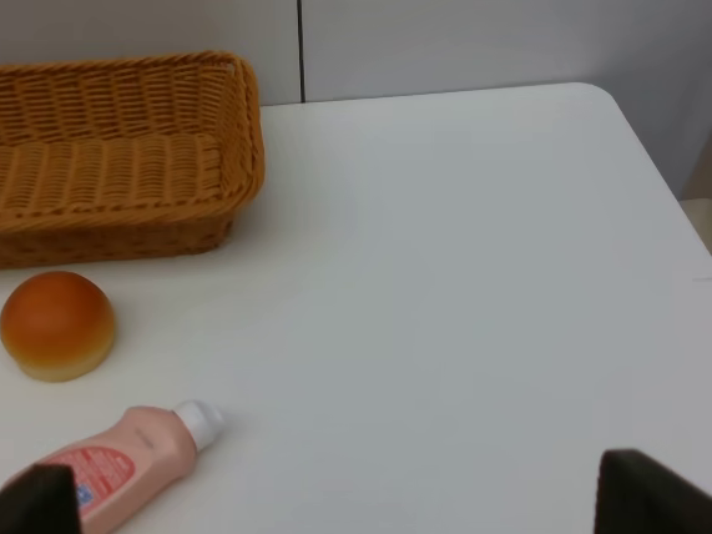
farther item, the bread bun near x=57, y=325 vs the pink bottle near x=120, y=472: The bread bun.
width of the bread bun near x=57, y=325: 6.5 centimetres.
